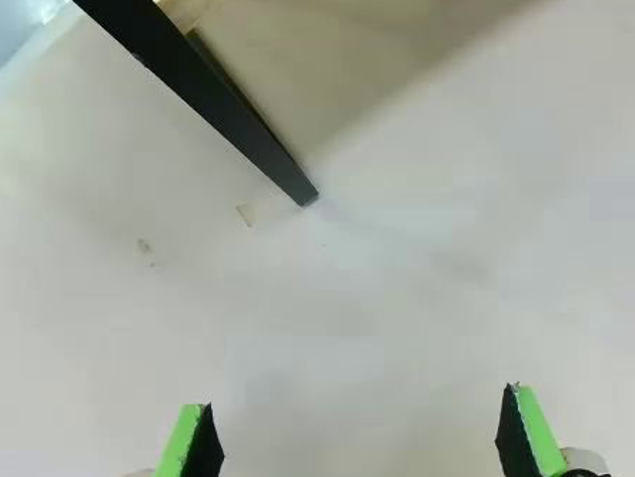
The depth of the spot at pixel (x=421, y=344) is 236 mm.
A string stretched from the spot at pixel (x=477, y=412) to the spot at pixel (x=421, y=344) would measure 42 mm.
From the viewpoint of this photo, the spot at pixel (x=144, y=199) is 276 mm away.
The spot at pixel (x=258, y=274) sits 256 mm from the camera.
